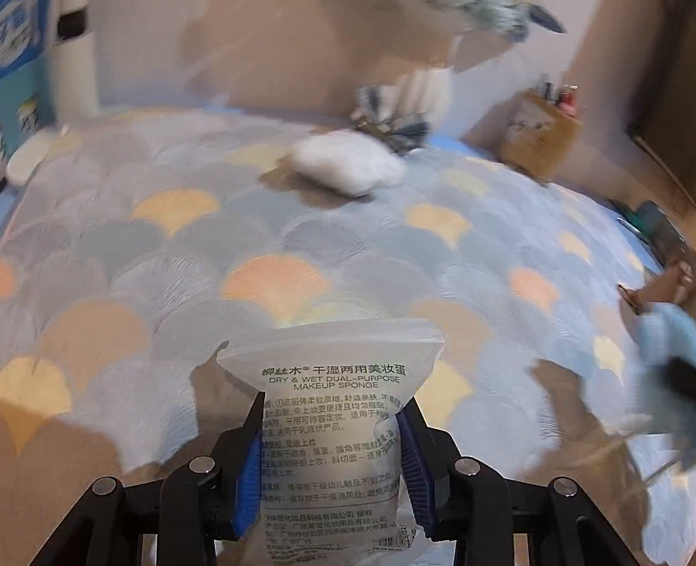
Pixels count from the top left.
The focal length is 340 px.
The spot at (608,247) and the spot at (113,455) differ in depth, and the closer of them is the spot at (113,455).
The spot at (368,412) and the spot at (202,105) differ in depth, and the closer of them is the spot at (368,412).
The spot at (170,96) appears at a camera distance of 307 millimetres.
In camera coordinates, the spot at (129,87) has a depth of 278 millimetres.
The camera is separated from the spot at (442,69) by 274 millimetres.
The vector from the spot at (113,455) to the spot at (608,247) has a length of 531 millimetres.
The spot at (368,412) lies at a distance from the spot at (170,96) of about 390 millimetres.
